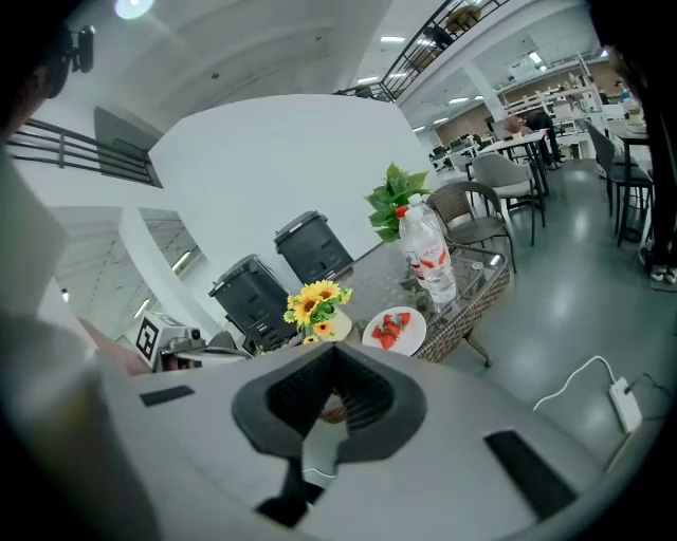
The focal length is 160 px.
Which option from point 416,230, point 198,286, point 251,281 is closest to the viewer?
point 416,230

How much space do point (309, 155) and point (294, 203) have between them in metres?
0.712

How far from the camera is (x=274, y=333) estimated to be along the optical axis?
156.6cm

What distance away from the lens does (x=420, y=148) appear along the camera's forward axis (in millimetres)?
2235

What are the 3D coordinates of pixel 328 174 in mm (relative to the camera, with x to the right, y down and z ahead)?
(-129, -1279, 1995)

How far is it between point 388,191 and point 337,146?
2148mm

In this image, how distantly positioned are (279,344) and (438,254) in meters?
1.795

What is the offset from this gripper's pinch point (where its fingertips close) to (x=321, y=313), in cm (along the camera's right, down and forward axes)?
(-3.4, 5.6, 26.9)

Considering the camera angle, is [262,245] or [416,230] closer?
[416,230]

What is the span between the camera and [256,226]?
1.934m

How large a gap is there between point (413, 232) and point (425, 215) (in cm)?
4.4

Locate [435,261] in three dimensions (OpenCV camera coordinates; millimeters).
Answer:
(193, -13, 288)

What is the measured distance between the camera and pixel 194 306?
4.374 feet

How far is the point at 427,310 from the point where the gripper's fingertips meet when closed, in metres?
0.345

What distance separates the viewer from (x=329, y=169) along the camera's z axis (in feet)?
6.516

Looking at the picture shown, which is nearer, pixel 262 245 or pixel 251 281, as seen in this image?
pixel 251 281

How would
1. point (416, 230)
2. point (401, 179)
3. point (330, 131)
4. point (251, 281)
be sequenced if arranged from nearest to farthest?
point (416, 230), point (401, 179), point (251, 281), point (330, 131)

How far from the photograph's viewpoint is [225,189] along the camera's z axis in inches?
69.15

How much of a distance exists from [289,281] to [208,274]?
6.281 ft

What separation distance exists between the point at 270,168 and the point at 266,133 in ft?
1.847

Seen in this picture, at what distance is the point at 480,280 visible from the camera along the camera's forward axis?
314 millimetres

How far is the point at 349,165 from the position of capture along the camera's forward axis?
2032mm

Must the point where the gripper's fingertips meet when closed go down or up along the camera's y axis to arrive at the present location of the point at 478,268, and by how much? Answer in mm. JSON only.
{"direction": "up", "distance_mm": 51}

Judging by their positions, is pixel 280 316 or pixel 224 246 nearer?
pixel 280 316

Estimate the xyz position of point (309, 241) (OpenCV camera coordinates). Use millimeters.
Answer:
(-271, -255, 1488)

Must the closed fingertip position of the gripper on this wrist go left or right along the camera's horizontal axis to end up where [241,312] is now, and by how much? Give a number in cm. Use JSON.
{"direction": "left", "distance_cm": 96.5}

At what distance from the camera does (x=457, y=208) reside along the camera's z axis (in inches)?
40.53
